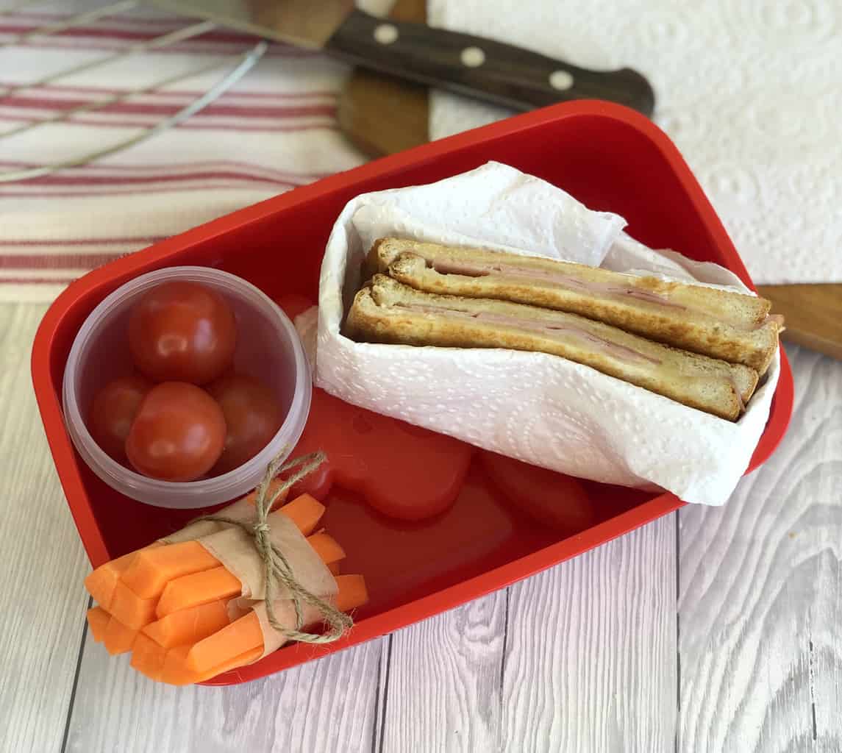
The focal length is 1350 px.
Input: Who's closer to the camera, the twine bow seen at [279, 560] or the red lunch box seen at [291, 272]? Reply in plain English.
Output: Looks like the twine bow.
Input: The sandwich half seen at [553, 339] and the twine bow seen at [279, 560]: distance in metres? Reply in plain English.
Output: That's roughly 0.094 m.
Input: Distance of the orange carrot seen at [254, 634] from the lens in metres? Reply in plain English.
Output: 0.345 m or so.
Input: Using depth, how far is the orange carrot seen at [254, 634] from the red lunch box seen at [291, 272] in metres? Reply in plain English.
Output: 0.124 m
